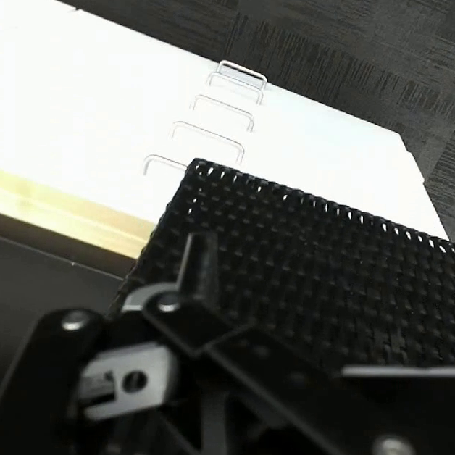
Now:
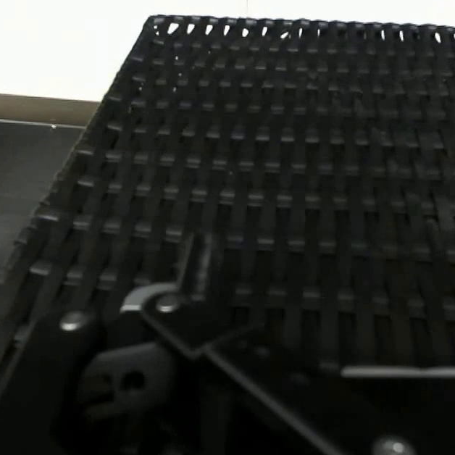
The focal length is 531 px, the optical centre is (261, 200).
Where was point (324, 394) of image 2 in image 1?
on the gripper
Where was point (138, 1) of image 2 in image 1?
[150, 172]
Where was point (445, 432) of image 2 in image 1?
on the gripper
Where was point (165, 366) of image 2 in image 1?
on the gripper
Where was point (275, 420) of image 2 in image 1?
on the gripper
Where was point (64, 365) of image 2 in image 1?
on the gripper
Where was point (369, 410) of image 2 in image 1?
on the gripper
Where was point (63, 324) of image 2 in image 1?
on the gripper
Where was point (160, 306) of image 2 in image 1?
on the gripper
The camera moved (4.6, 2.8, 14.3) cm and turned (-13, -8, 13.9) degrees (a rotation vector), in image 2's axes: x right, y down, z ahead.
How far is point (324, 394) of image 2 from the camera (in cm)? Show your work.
Match in image 1: it moves with the camera, so can't triangulate
Estimated depth ~ 8.3 cm
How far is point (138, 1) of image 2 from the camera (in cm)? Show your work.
Match in image 1: (150, 172)
Lens distortion: small
Corrected for the turn = (150, 172) rotated by (13, 8, -13.9) degrees = (205, 70)
Parallax in y = 70 - 1 = 69 px
Pixels from centre = 70 - 200 = -130 px
Depth = (focal length * move down - pixels from centre * move ahead) / parallax = (531 * 2.8 - (-130) * 14.3) / 69 = (1486.8 - (-1859)) / 69 = 3345.8 / 69 = 48.5 cm
